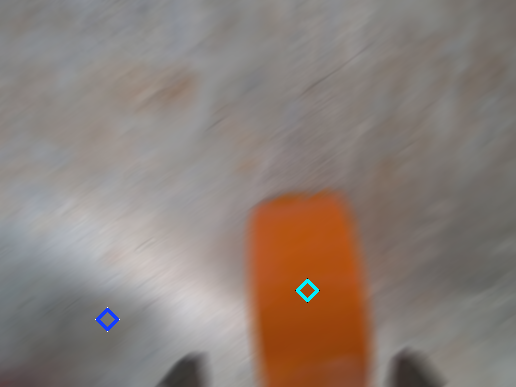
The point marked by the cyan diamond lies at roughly 100 millimeters from the camera.
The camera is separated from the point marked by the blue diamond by 142 millimeters.
